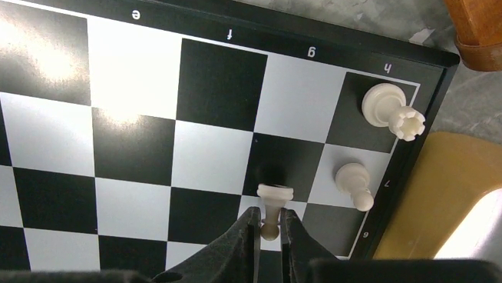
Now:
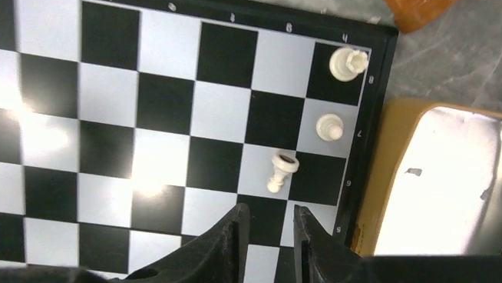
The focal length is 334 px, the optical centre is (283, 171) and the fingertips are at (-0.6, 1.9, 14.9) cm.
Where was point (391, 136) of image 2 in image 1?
[427, 184]
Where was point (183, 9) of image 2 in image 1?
[154, 20]
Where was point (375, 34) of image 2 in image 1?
[429, 66]
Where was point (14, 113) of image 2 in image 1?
out of view
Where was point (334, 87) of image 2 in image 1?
[363, 131]
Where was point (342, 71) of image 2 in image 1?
[379, 116]
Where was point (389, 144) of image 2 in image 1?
[424, 192]
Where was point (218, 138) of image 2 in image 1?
[208, 189]
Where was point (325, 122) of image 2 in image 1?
[348, 173]
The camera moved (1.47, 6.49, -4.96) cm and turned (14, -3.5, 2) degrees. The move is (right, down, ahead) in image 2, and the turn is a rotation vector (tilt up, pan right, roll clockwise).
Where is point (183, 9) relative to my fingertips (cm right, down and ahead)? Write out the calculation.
Same point in image 1: (154, 20)
Lens distortion: small
With the camera's turn undone = (154, 20) rotated by (-14, 3.5, -2) degrees = (182, 116)
Disparity in y = 116 - 9 = 107 px
Pixels from centre = 116 - 171 = -55 px
Depth = (focal length · move down - pixels from centre · move ahead) / disparity = (334 · 6.49 - (-55) · (-4.96)) / 107 = (2167.66 - 272.8) / 107 = 1894.86 / 107 = 17.7 cm
Right of the camera = (x - centre x) · depth / focal length = (183 - 283) · 17.7 / 334 = -5.3 cm
Down from the camera = (y - centre y) · depth / focal length = (9 - 171) · 17.7 / 334 = -8.6 cm
Offset = (right, down, depth) - fingertips = (-5.3, -8.6, 17.7) - (-0.6, 1.9, 14.9) = (-4.7, -10.5, 2.8) cm
If I closed now, would that point be between the fingertips? no
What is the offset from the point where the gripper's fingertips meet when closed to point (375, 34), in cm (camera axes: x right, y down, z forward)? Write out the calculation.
Same point in image 1: (429, 66)
Lens distortion: small
With the camera's turn undone = (429, 66) rotated by (-14, 3.5, -2) degrees = (444, 144)
Disparity in y = 144 - 34 = 110 px
Pixels from centre = 144 - 171 = -27 px
Depth = (focal length · move down - pixels from centre · move ahead) / disparity = (334 · 6.49 - (-27) · (-4.96)) / 110 = (2167.66 - 133.92) / 110 = 2033.74 / 110 = 18.5 cm
Right of the camera = (x - centre x) · depth / focal length = (375 - 283) · 18.5 / 334 = 5.1 cm
Down from the camera = (y - centre y) · depth / focal length = (34 - 171) · 18.5 / 334 = -7.6 cm
Offset = (right, down, depth) - fingertips = (5.1, -7.6, 18.5) - (-0.6, 1.9, 14.9) = (5.7, -9.5, 3.6) cm
If I closed now, would that point be between the fingertips? no
